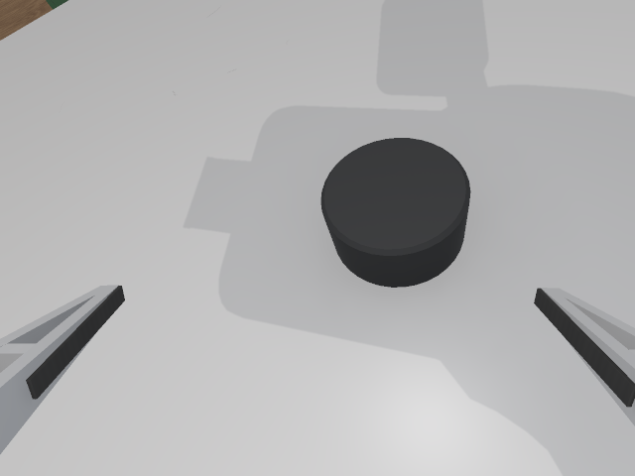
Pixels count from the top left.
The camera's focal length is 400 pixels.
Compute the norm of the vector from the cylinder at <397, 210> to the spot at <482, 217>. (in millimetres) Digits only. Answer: 40
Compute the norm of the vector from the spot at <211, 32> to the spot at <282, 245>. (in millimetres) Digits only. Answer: 172
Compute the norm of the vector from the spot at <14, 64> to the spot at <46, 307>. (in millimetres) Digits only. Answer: 226
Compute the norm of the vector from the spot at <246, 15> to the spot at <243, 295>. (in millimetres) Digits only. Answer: 194
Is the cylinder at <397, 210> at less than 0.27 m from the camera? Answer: Yes.
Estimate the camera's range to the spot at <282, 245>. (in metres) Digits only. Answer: 0.156
